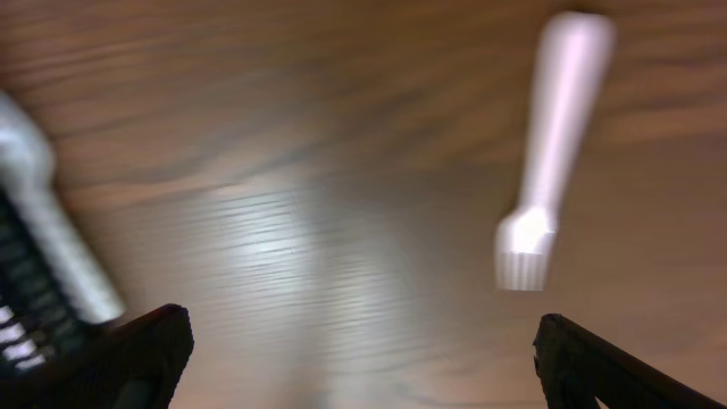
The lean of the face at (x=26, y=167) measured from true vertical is 79°.
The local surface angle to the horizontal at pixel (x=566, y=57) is 6°.
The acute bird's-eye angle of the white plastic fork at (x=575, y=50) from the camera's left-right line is 89°.
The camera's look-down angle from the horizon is 64°.
